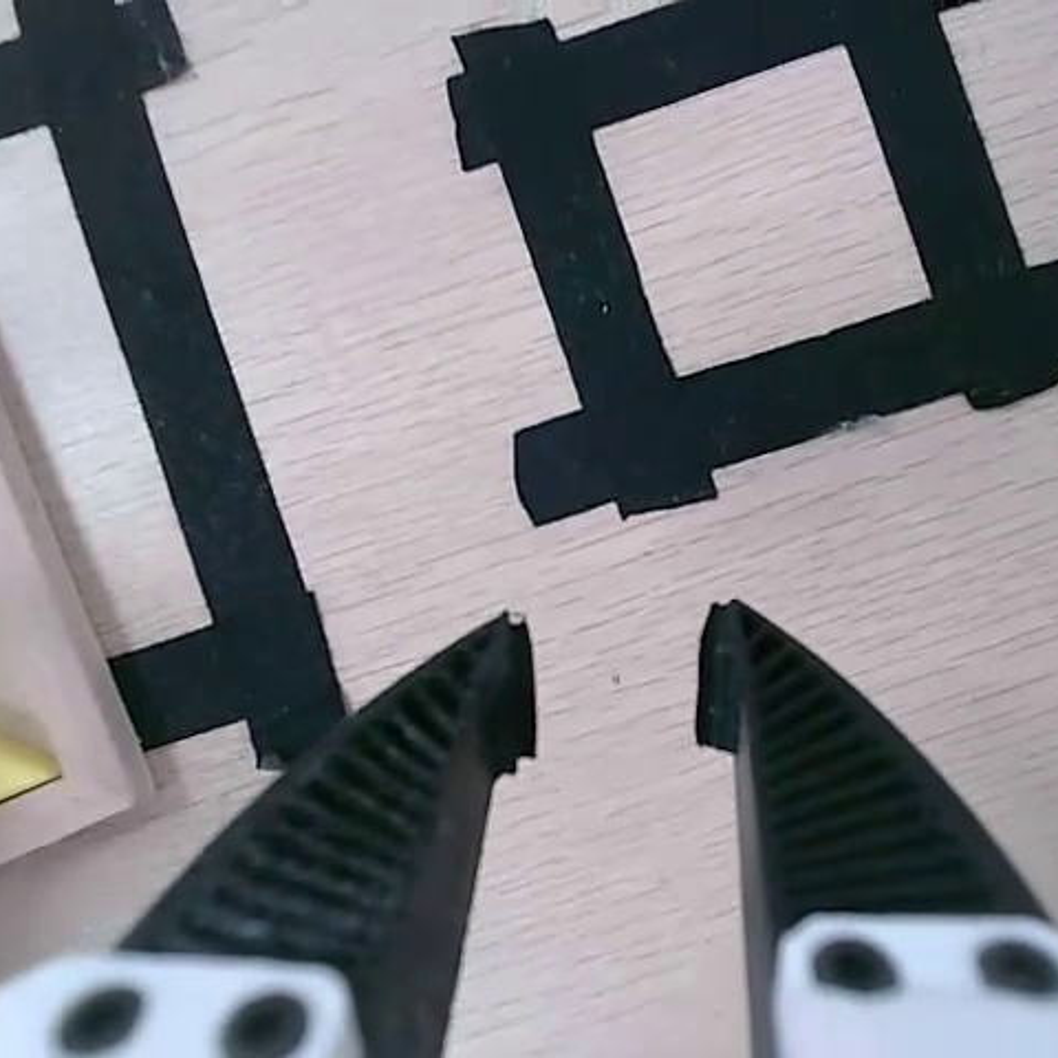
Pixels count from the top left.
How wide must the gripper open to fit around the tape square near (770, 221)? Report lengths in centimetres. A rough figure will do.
Maybe 5 cm.
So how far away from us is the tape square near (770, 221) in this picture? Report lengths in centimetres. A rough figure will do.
That's 19 cm.
